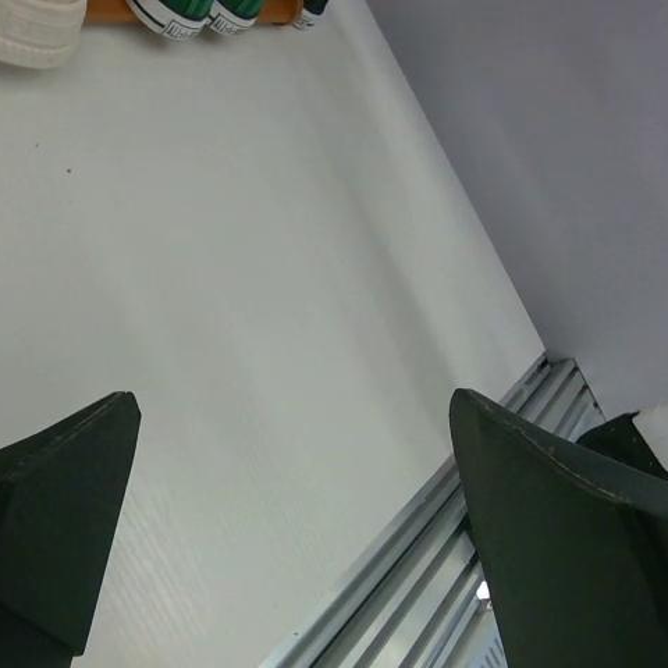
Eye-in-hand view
Operator: gripper has to go left to reach the rubber sole at (174, 28)? Answer yes or no.
Robot: Yes.
Operator: gripper has to go left to reach the white sneaker at (25, 34)? Answer yes or no.
Robot: Yes.
Operator: What advance is still needed to bring the fingertips level with the rubber sole at (174, 28)? Reply in plain English.
Robot: In the pointing direction, the distance still to close between the jaws and the rubber sole at (174, 28) is 36.4 centimeters.
Operator: gripper pushed 10 centimeters where it points... still short of the white sneaker at (25, 34)? Answer yes or no.
Robot: Yes.
